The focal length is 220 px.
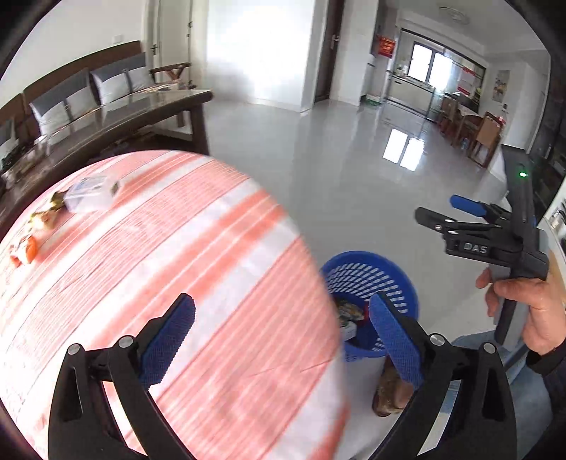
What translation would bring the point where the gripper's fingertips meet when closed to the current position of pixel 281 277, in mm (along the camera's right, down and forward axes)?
(-1, 0, 53)

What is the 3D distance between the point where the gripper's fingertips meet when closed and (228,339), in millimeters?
57

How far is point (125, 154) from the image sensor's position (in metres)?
0.335

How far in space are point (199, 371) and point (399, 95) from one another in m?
5.647

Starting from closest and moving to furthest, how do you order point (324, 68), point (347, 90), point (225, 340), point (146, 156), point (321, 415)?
point (321, 415), point (225, 340), point (146, 156), point (324, 68), point (347, 90)

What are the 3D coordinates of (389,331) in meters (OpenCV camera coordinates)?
(0.049, 0.044, 0.084)

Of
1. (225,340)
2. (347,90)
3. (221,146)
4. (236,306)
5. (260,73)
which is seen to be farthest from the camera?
(347,90)

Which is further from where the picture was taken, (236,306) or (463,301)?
(463,301)

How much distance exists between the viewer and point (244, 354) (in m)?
0.136

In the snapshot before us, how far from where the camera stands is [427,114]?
3.565m

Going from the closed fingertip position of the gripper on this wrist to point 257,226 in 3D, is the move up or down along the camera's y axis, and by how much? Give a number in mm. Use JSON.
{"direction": "up", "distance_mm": 45}

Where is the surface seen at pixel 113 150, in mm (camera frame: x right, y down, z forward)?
(-755, -383, 689)

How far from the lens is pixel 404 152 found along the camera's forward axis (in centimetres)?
170.5

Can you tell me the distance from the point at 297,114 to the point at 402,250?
180.9 cm

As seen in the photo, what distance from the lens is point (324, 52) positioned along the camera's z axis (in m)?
2.043

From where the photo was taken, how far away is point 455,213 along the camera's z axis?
3.726 feet

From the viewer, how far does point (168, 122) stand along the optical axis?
1625 millimetres

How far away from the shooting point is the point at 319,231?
0.885 meters

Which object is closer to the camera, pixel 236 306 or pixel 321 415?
pixel 321 415

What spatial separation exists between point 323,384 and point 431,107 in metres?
5.592

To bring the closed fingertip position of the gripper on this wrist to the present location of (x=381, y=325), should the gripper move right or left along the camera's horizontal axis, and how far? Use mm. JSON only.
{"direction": "right", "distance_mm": 49}

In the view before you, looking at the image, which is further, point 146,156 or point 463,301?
point 463,301

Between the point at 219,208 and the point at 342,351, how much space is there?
0.190 meters

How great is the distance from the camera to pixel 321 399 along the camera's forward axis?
0.116m

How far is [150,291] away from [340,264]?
424 millimetres

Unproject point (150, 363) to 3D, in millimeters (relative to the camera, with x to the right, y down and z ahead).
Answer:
(-50, 48, 61)

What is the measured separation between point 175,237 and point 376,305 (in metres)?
0.191
